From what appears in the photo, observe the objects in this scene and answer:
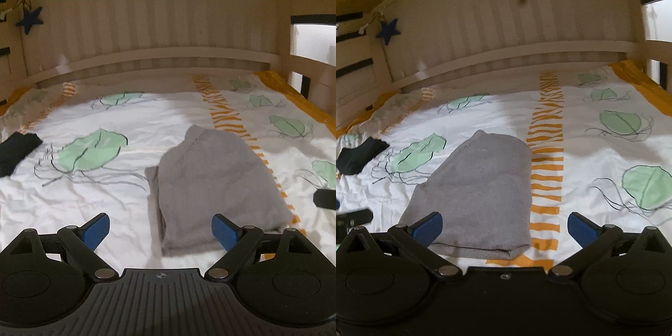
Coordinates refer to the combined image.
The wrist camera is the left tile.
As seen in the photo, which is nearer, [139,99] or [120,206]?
[120,206]

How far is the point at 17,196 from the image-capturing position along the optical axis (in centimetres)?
35.6

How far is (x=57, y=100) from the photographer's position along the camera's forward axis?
96.7cm

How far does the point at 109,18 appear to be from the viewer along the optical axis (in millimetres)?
892

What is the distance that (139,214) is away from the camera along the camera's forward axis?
311 millimetres

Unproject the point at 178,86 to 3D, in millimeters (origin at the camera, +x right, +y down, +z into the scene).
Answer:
(55, -413, 915)

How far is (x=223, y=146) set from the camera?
13.41 inches

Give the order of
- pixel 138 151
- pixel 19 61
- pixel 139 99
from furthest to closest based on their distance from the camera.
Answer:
1. pixel 19 61
2. pixel 139 99
3. pixel 138 151

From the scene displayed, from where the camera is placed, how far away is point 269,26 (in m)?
0.859

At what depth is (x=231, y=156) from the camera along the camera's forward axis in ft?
1.053

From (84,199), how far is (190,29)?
1.122 m

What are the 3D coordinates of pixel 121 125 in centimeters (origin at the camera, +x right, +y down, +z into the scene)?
(-15.5, -14.6, 63.1)

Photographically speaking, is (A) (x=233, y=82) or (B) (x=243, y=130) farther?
(A) (x=233, y=82)

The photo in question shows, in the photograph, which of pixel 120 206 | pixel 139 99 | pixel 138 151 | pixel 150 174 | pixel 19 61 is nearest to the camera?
pixel 120 206

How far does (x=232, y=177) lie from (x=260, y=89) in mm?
780

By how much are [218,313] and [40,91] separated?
1.407 meters

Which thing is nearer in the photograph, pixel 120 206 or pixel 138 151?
pixel 120 206

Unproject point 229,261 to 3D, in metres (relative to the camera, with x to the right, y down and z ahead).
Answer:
(0.025, 0.037, 0.068)

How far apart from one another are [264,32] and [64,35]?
1.318 metres

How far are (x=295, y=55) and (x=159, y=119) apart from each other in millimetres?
920

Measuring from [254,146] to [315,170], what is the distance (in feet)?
0.579

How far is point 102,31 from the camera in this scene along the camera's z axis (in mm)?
941

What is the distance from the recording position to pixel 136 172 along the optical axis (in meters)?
0.409
